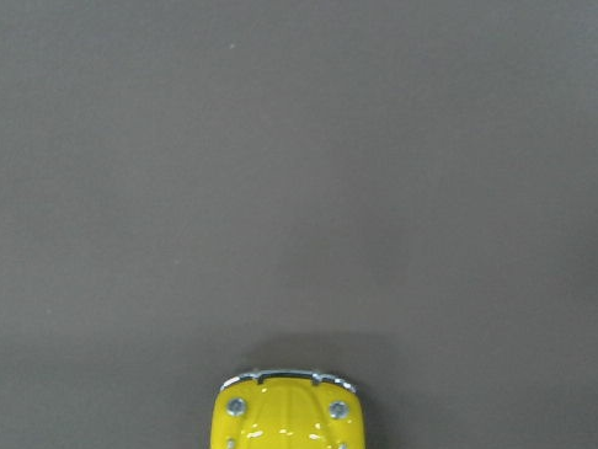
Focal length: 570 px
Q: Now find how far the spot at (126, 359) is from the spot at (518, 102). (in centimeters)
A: 15.8 cm.
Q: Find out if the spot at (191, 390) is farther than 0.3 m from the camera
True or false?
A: False.
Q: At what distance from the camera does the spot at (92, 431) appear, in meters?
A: 0.203 m.
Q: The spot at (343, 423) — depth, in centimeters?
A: 17.8 cm.
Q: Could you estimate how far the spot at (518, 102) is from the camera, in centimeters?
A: 18.6 cm.
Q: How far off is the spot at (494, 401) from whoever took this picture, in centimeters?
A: 20.4 cm.
